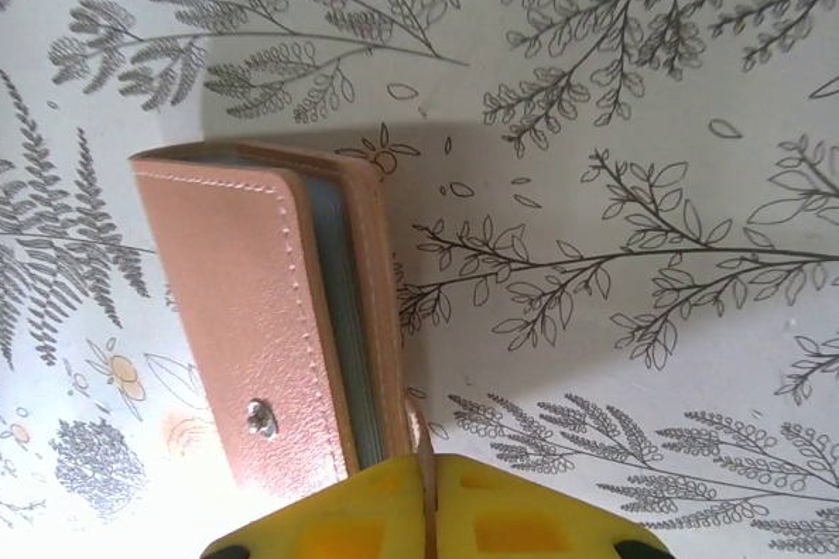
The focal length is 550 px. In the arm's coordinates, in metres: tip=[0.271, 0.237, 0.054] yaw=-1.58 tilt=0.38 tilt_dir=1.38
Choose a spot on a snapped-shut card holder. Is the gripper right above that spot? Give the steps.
Snapped-shut card holder: at (273, 244)
Spot straight below the gripper: (493, 359)
Error right in the picture ~ -0.026 m
Error up in the picture ~ 0.040 m
Picture right, in the arm's axes = (cos(yaw), sin(yaw)) = (cos(-1.58), sin(-1.58)) = (-0.009, -1.000)
Picture up, in the arm's axes = (-sin(yaw), cos(yaw)) = (1.000, -0.009)
Move = error right * picture right + error up * picture up = -0.026 * (-0.009, -1.000) + 0.040 * (1.000, -0.009) = (0.040, 0.026) m
New position = tip + move = (0.271, 0.237) + (0.040, 0.026) = (0.311, 0.263) m
Length of the move = sqrt(0.040**2 + 0.026**2) = 0.048 m
Lined up (within 0.02 m)? 0.048 >= 0.02, so no
